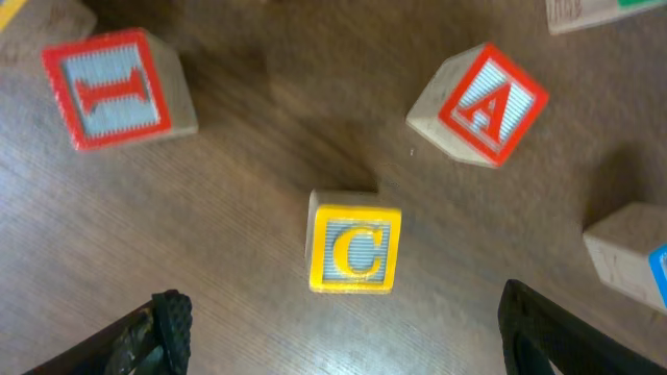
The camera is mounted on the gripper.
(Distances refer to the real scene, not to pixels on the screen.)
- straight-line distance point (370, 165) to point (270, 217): 47 mm
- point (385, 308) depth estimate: 154 mm
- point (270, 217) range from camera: 141 mm
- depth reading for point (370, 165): 142 mm
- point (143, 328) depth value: 74 mm
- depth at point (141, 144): 130 mm
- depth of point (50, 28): 104 mm
